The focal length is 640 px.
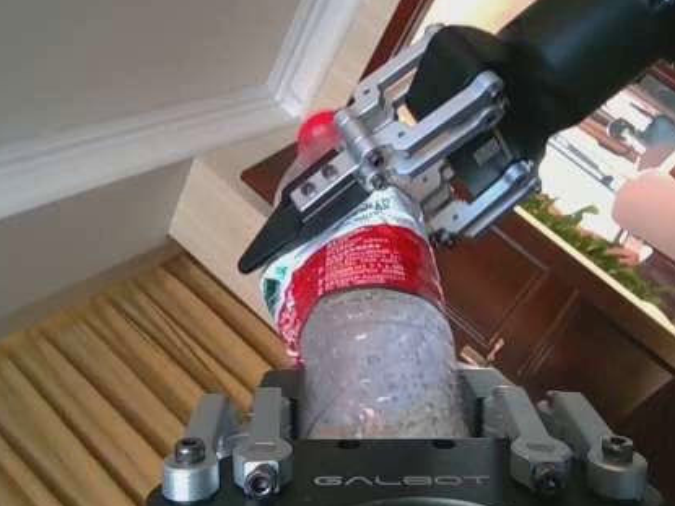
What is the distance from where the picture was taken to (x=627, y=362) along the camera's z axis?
2078 millimetres

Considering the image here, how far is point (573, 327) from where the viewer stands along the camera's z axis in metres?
2.10

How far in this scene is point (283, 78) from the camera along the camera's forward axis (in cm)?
260.9

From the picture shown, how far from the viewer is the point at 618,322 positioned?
207.4 cm

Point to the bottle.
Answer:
[363,309]

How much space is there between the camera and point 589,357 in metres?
2.09
